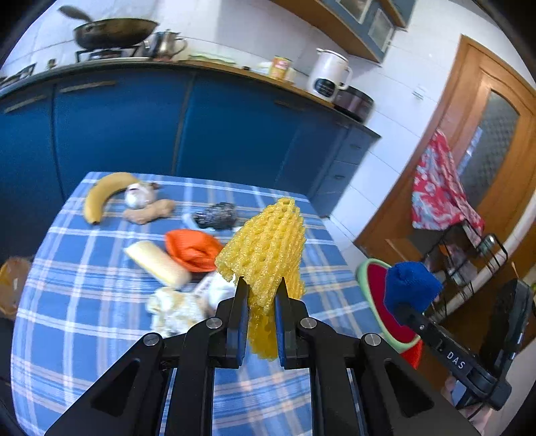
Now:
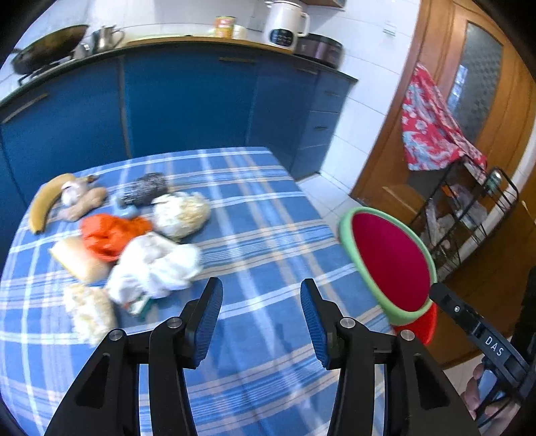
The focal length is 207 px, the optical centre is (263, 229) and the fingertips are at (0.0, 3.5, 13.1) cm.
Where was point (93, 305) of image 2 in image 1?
[195, 309]
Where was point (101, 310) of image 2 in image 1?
[200, 313]
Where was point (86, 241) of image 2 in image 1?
[184, 251]
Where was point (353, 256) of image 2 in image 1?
[367, 296]
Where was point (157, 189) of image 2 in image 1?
[231, 218]
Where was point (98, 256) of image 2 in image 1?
[186, 265]
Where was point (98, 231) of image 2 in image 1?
[199, 245]
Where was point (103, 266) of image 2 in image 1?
[187, 274]
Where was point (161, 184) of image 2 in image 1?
[234, 215]
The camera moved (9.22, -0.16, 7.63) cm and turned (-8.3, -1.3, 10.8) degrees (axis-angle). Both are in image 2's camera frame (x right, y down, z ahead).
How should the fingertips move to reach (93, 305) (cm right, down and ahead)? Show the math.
Match in image 1: (195, 309)
Lens distortion: too large to triangulate
Depth by eye ~ 11.9 cm
Right of the camera ~ -14.0 cm
Down from the camera ~ 6.3 cm
From the fingertips = (right, down, depth) - fingertips = (-14.0, 6.3, 11.9) - (0.0, 3.5, 13.1) = (-14.0, 2.8, -1.2) cm
If I closed now, would that point be between the fingertips? no
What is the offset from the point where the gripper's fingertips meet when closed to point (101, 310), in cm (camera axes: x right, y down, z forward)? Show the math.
Match in image 1: (200, 313)
Lens distortion: too large to triangulate
Depth by eye ~ 12.4 cm
Right of the camera ~ -13.5 cm
Down from the camera ~ 6.8 cm
From the fingertips = (right, down, depth) - fingertips = (-13.5, 6.8, 12.4) - (0.0, 3.5, 13.1) = (-13.5, 3.3, -0.7) cm
If I closed now, would that point be between the fingertips? no
